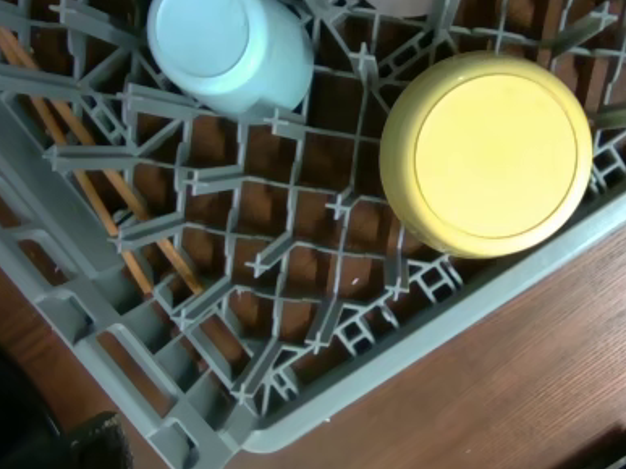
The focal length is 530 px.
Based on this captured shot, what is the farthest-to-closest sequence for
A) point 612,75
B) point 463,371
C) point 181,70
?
point 463,371 > point 612,75 > point 181,70

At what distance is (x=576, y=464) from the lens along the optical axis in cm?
36.6

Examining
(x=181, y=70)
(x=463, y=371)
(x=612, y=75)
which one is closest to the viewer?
(x=181, y=70)

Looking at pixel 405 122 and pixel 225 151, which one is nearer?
pixel 405 122

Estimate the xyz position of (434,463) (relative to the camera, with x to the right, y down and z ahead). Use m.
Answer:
(0.092, 0.173, 0.384)

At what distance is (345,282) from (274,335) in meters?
0.06

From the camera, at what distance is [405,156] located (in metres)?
0.26

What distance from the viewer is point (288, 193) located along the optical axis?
1.185ft

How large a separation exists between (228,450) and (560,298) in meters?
0.24

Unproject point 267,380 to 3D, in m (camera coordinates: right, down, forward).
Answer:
(-0.031, 0.103, 0.371)

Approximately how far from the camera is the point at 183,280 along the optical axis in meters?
0.38

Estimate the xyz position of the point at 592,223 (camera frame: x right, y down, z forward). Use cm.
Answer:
(17.6, -0.7, 31.2)

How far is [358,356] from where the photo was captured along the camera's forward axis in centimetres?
36.1

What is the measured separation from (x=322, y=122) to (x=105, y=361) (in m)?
0.19

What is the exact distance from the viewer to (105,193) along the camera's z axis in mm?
366

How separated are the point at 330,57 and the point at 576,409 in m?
0.30

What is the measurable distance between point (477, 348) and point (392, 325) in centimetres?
6.6

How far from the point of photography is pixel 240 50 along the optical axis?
9.87 inches

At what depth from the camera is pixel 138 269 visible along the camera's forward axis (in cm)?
35.9

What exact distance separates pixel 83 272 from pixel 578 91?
0.33 m

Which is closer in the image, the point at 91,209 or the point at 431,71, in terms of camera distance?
the point at 431,71

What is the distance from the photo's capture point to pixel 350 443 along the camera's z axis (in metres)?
0.39

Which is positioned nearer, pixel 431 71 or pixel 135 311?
pixel 431 71
